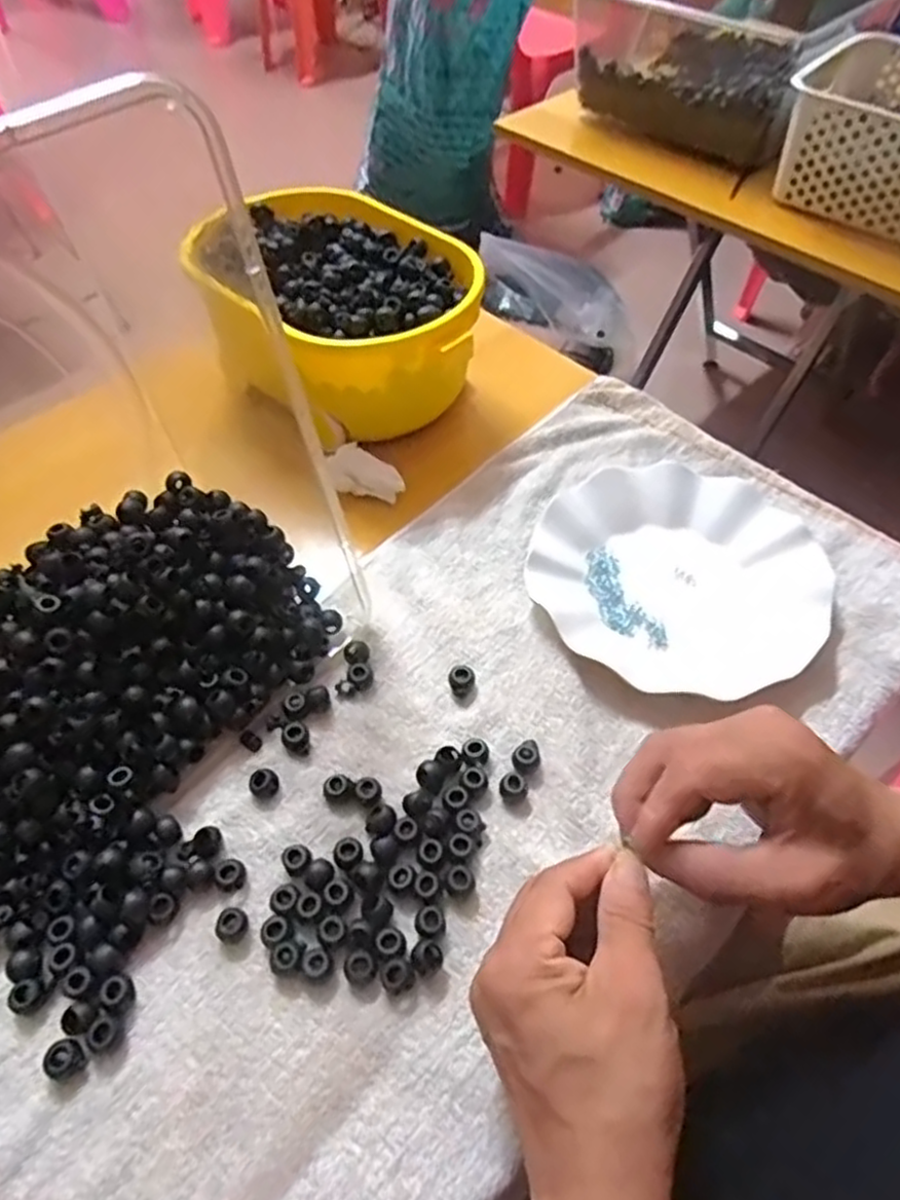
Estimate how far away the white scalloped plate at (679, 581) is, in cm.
48.5
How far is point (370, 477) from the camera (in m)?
0.530
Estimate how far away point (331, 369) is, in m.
0.540
